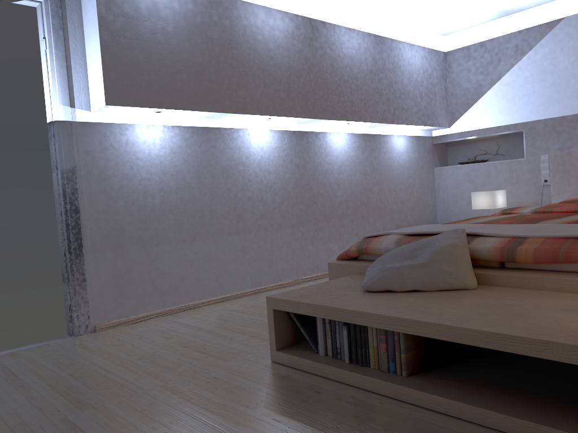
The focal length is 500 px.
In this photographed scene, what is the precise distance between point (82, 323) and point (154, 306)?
49 centimetres

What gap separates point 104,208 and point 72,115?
0.60 m

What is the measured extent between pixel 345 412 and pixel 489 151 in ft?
14.9

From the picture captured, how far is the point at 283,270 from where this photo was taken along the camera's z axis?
164 inches

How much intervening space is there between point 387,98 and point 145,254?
2.77 metres

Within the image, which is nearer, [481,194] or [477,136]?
[481,194]

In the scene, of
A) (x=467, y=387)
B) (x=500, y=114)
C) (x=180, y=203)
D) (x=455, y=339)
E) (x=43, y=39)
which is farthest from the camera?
(x=500, y=114)

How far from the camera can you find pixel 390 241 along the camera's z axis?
106 inches

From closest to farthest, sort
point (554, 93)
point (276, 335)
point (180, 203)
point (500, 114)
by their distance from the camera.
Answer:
point (276, 335) < point (180, 203) < point (554, 93) < point (500, 114)

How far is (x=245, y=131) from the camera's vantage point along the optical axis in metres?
3.93

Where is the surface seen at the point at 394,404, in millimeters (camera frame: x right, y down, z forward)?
(372, 661, 1758)

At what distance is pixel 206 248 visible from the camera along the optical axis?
12.0 feet

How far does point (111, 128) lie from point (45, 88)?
1.42 feet

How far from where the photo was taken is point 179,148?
3536 millimetres

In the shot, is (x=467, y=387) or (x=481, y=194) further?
(x=481, y=194)

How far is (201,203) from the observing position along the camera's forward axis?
12.0 feet

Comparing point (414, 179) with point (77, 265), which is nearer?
point (77, 265)

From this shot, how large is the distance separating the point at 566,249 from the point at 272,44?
104 inches

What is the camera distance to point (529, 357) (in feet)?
6.45

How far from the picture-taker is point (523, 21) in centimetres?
487

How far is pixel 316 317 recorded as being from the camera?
2183 millimetres

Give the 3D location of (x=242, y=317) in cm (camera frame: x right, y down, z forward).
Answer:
(-29, 65, 321)

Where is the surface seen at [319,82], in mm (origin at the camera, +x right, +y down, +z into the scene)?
(257, -1120, 4181)
